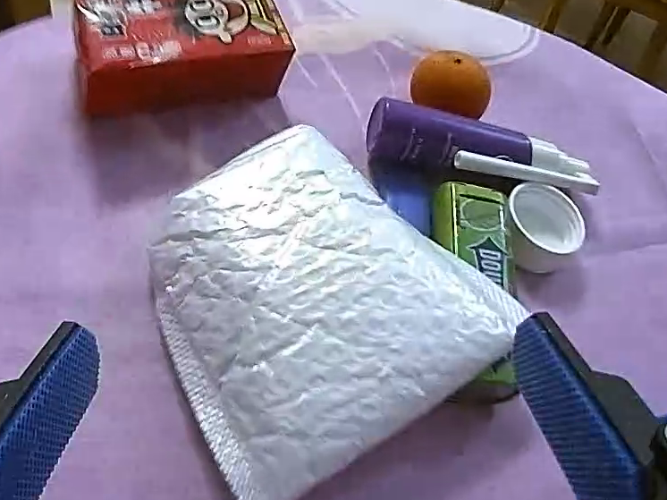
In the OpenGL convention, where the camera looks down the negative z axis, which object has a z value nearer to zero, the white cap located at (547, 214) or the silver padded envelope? the silver padded envelope
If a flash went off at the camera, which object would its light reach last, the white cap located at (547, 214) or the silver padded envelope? the white cap
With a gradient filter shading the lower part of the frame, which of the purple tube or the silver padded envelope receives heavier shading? the silver padded envelope
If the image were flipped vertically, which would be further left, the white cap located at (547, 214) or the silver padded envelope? the silver padded envelope
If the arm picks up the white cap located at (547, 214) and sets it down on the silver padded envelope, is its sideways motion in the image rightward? no
